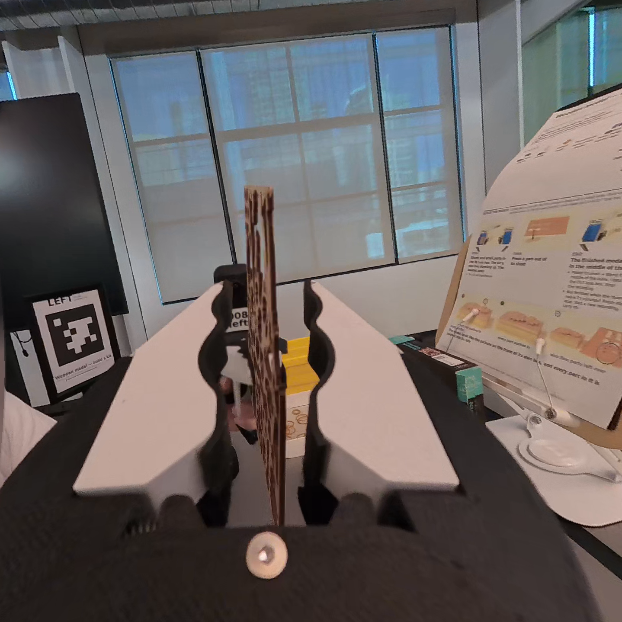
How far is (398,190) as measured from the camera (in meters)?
3.438

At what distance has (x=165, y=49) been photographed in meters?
2.702

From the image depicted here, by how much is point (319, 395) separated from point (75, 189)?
177.7 centimetres

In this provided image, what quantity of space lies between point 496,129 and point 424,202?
806 millimetres

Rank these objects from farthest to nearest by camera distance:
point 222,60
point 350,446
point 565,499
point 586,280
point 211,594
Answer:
1. point 222,60
2. point 565,499
3. point 586,280
4. point 350,446
5. point 211,594

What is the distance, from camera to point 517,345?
0.492 metres

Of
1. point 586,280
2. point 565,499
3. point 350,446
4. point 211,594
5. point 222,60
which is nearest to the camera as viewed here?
point 211,594

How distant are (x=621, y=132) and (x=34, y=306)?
1.175 meters

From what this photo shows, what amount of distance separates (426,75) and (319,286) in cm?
398.0

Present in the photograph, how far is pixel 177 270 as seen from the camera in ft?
9.957

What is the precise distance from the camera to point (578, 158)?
1.557ft

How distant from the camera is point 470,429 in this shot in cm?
7.8

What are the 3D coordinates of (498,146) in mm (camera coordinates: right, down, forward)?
(1615, -1449, 3308)

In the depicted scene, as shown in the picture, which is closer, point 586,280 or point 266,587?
point 266,587

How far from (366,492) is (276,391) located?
0.101 metres

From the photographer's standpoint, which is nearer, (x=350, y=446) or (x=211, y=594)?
(x=211, y=594)

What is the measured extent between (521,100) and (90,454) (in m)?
3.819

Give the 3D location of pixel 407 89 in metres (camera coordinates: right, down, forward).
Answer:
(0.841, -2.016, 3.309)

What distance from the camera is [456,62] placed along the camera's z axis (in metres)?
3.302

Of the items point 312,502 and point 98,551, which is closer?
point 98,551

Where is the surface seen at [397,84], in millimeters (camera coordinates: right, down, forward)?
(747, -2044, 3281)

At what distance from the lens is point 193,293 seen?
10.132 ft

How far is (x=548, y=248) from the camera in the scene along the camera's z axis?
47.8 cm
